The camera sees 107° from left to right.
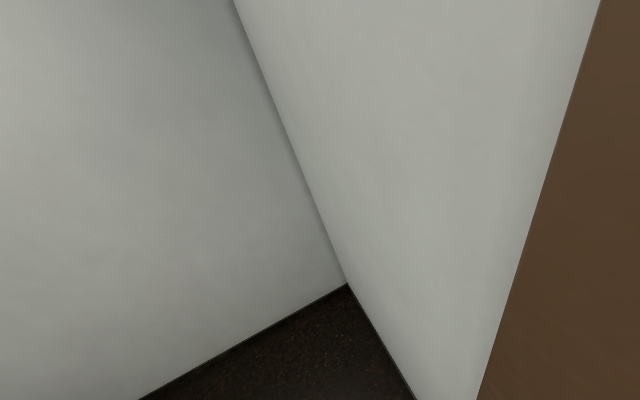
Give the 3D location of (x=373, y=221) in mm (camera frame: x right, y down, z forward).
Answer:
(104, 42, 460)

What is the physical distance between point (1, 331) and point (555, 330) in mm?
1763

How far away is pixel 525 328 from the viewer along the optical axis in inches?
5.27

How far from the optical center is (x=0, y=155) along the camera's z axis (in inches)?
28.99

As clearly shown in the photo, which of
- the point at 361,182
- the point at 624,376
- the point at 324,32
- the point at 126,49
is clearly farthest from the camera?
the point at 126,49

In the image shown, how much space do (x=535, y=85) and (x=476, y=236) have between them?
0.129m

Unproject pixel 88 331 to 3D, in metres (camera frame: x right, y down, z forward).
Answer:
(-1.112, 0.632, 1.137)

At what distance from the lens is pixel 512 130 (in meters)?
0.136

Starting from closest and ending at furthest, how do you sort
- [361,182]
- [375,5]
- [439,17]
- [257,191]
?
[439,17]
[375,5]
[361,182]
[257,191]

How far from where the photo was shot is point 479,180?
0.573 feet

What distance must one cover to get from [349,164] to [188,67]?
724 mm

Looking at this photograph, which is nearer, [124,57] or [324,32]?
[324,32]

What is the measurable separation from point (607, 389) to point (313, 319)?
1.696 metres

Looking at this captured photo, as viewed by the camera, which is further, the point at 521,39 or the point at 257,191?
the point at 257,191

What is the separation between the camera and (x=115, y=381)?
1.350 metres

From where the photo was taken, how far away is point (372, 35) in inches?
8.29

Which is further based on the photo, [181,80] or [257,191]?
[257,191]

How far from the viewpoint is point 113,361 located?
4.190 feet

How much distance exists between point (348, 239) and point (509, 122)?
0.708 meters

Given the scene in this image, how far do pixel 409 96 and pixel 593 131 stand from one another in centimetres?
15.0

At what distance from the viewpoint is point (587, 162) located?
0.241 feet

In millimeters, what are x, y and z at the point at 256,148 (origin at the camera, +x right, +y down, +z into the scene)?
(-270, -219, 1007)

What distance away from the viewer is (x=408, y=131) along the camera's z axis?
0.226 meters
